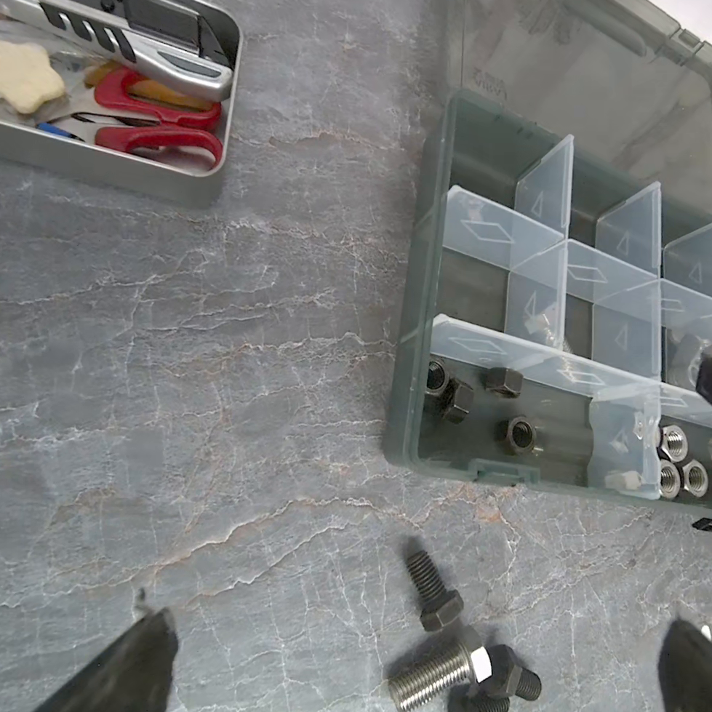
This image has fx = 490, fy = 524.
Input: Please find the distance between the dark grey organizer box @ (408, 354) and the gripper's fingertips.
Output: 15.7 cm.
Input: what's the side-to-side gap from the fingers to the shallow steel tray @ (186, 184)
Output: Left by 10.2 cm.
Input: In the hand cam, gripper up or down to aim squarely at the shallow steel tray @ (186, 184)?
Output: Up.
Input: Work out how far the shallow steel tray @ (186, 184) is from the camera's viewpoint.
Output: 22.1 cm.
